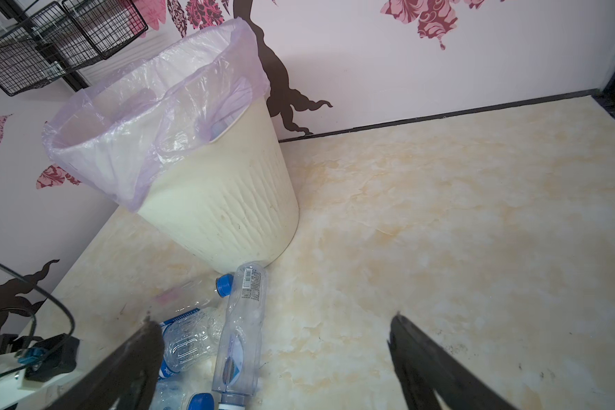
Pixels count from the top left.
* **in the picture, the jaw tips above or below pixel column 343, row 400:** above
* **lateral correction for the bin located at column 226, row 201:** left
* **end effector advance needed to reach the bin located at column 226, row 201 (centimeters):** 19
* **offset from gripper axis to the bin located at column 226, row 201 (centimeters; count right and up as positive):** (-6, -5)
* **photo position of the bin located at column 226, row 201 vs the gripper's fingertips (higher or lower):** higher
